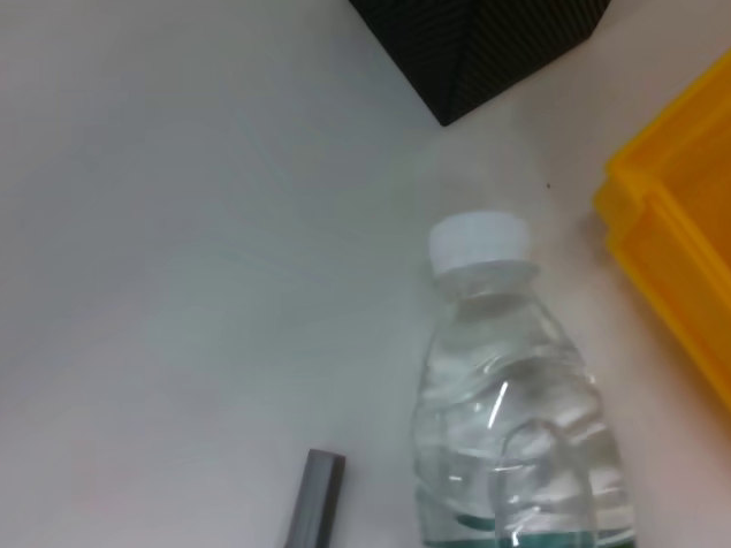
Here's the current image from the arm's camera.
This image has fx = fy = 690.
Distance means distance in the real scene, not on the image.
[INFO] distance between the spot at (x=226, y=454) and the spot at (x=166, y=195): 95 mm
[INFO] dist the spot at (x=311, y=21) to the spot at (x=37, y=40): 105 mm
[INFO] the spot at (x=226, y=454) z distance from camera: 232 mm
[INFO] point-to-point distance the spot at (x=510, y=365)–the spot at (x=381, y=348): 58 mm
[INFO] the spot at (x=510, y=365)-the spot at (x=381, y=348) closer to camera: the spot at (x=510, y=365)
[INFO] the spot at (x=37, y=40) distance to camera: 272 mm
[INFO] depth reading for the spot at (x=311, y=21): 273 mm
